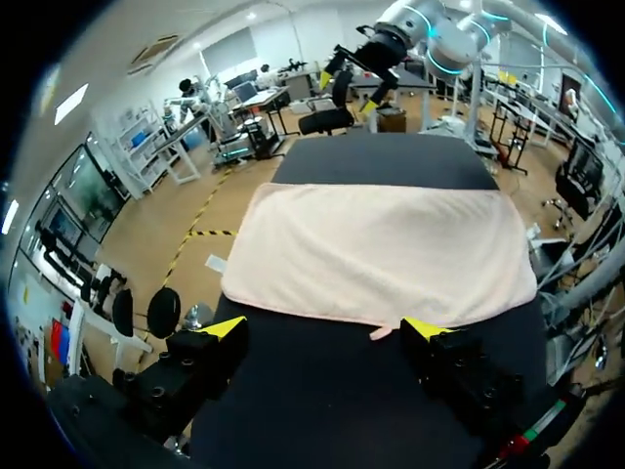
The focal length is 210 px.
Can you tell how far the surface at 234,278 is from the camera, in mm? 397 mm
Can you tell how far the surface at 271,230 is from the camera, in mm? 460 mm
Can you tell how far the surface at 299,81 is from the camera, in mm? 2720 mm
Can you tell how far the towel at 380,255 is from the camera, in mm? 371 mm
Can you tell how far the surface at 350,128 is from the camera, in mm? 1776 mm
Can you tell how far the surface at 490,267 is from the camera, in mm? 300 mm
